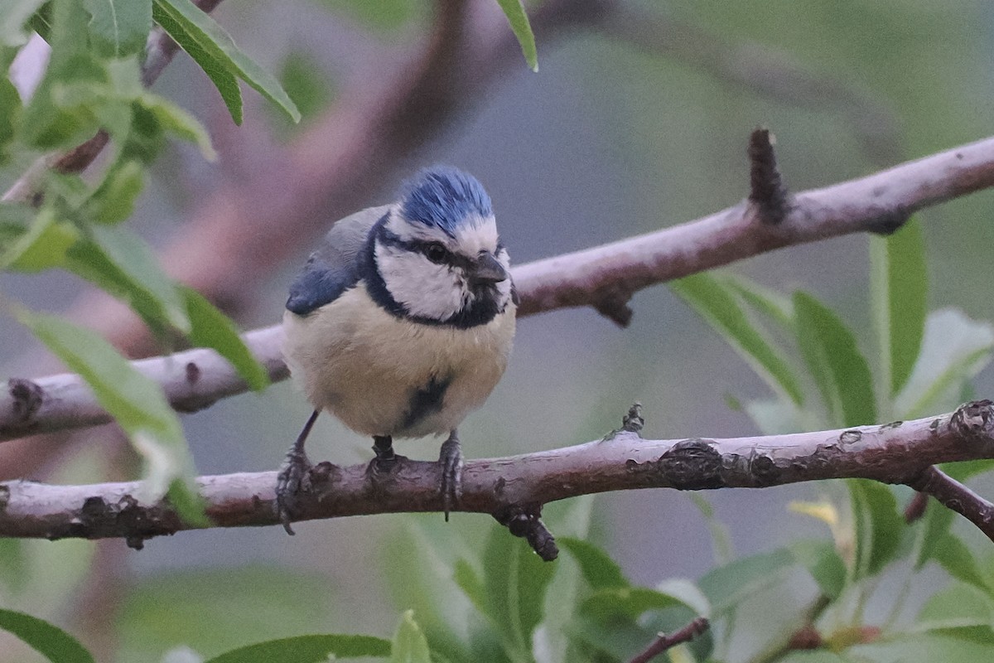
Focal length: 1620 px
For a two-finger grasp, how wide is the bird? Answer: 0.049 m.
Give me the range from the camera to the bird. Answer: 0.343 m.
